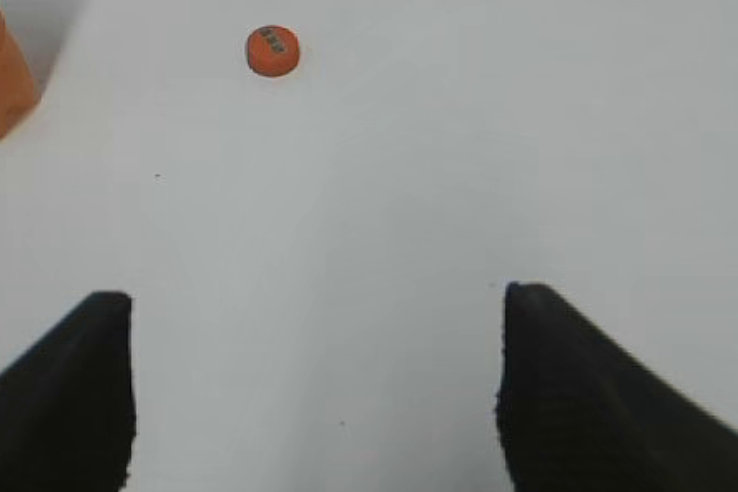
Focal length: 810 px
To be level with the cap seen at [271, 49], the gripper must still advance thirty-three centimetres.
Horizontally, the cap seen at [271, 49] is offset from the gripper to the left.
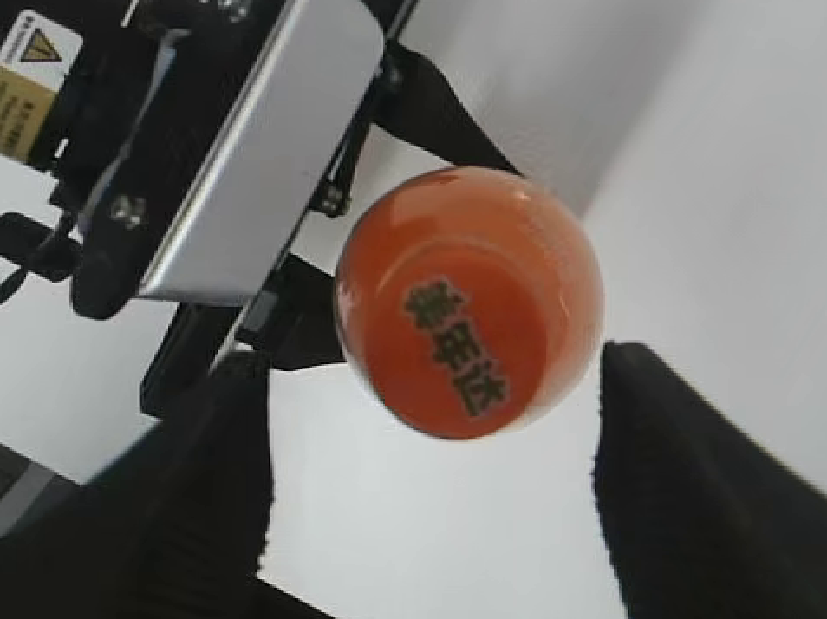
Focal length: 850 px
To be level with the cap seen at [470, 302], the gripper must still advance one centimetre.
